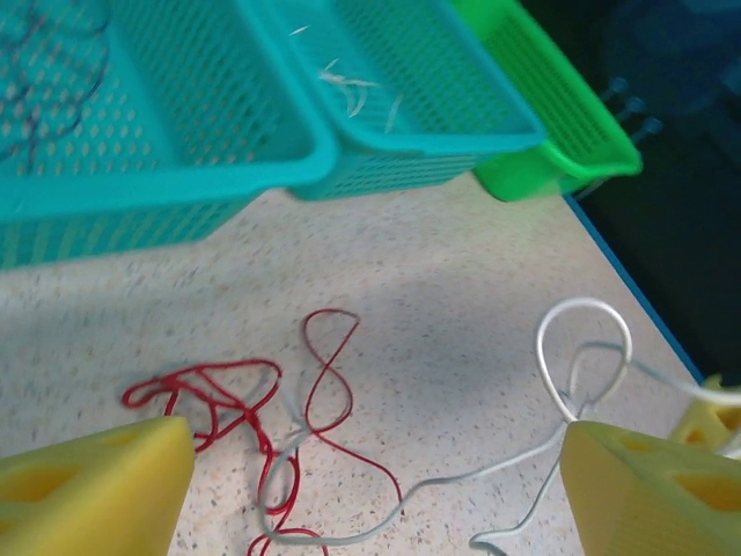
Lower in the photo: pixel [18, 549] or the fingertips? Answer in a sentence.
In the photo, pixel [18, 549] appears lower than the fingertips.

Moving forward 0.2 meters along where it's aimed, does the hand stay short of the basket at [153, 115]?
Yes.

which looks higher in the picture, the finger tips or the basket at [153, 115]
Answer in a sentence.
In the picture, the basket at [153, 115] appears higher than the finger tips.

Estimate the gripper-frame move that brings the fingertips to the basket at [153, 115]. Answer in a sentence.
Move 0.158 meters left, 0.032 meters up and 0.259 meters forward.

